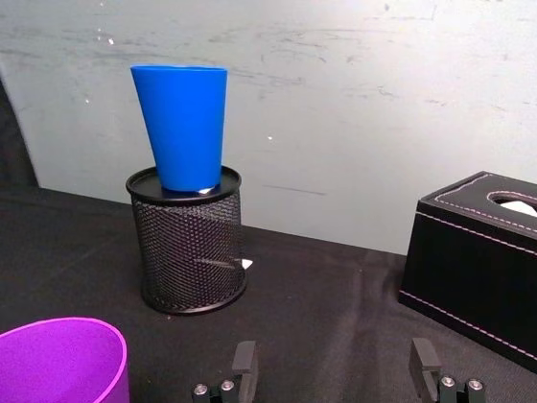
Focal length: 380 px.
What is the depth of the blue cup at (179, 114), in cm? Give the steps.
Actual size ~ 8.4 cm
Edges: (179, 66), (179, 190)
Size in the image = 190 - 66 = 124 px
Distance from the camera = focal length * actual size / size in the image = 380 * 8.4 / 124 = 25.7 cm
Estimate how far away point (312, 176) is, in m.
0.688
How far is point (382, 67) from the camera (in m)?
0.575
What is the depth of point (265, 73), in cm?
63.6
